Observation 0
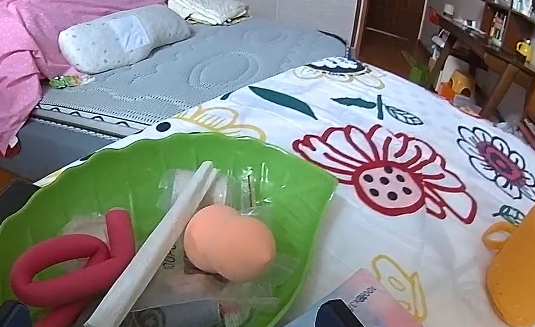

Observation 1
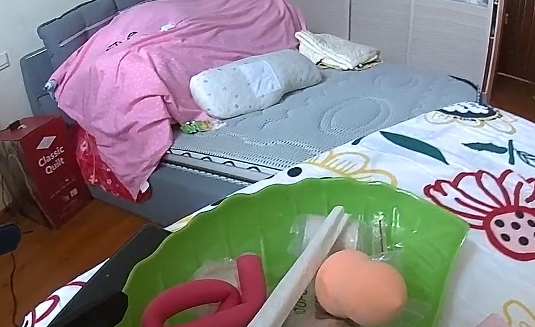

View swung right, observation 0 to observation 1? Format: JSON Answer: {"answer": "no"}
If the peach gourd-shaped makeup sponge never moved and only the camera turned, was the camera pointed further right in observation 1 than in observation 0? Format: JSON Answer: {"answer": "no"}
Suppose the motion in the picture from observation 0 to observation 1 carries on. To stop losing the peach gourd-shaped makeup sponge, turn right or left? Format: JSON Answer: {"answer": "right"}
